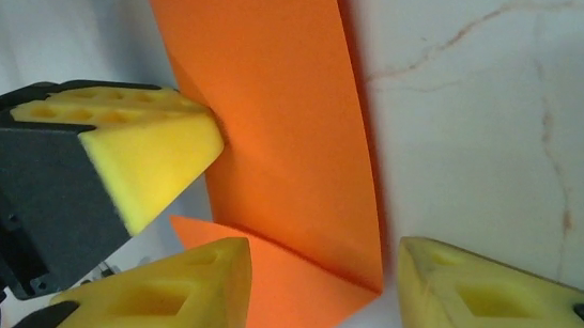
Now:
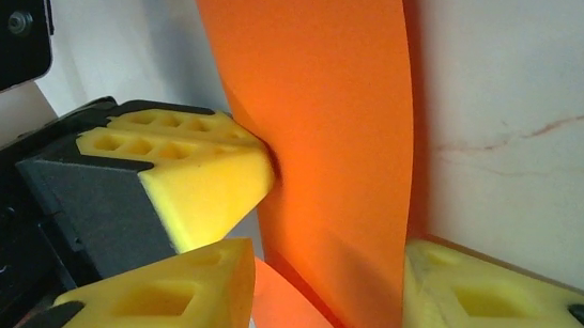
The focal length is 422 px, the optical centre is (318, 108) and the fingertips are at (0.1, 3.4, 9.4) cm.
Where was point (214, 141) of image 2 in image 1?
[159, 109]
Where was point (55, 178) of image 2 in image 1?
out of view
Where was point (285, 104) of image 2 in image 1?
[226, 61]
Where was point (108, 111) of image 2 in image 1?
[47, 88]
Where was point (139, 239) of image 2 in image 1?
[80, 208]
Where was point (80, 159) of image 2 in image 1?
[14, 125]
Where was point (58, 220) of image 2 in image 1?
out of view
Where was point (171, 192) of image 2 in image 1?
[114, 154]
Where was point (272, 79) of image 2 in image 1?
[213, 38]
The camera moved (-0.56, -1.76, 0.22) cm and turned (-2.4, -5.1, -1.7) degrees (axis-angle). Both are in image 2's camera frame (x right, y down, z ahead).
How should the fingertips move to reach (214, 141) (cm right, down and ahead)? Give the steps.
In image 1: (159, 109)
Lens distortion: small
With the camera's turn undone = (159, 109) rotated by (2.4, 5.1, 1.7) degrees = (201, 87)
Parallax in y = 87 - 141 = -54 px
Pixels from centre = 87 - 108 = -21 px
Depth = (focal length · move down - pixels from centre · move ahead) / parallax = (422 · (-1.76) - (-21) · 0.22) / (-54) = (-742.72 - (-4.62)) / (-54) = -738.1 / (-54) = 13.7 cm
Right of the camera = (x - centre x) · depth / focal length = (214 - 318) · 13.7 / 422 = -3.4 cm
Down from the camera = (y - centre y) · depth / focal length = (141 - 108) · 13.7 / 422 = 1.1 cm
Offset = (right, down, depth) - fingertips = (-3.4, 1.1, 13.7) - (0.1, 3.4, 9.4) = (-3.5, -2.3, 4.3) cm
If I closed now, would that point be between the fingertips? no
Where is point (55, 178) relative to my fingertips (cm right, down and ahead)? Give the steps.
In image 1: out of view, so can't triangulate
Depth ≈ 12.7 cm
Right of the camera = (x - centre x) · depth / focal length = (55 - 318) · 12.7 / 422 = -7.9 cm
Down from the camera = (y - centre y) · depth / focal length = (178 - 108) · 12.7 / 422 = 2.1 cm
Offset = (right, down, depth) - fingertips = (-7.9, 2.1, 12.7) - (0.1, 3.4, 9.4) = (-8.0, -1.3, 3.3) cm
If I closed now, would that point be between the fingertips? no
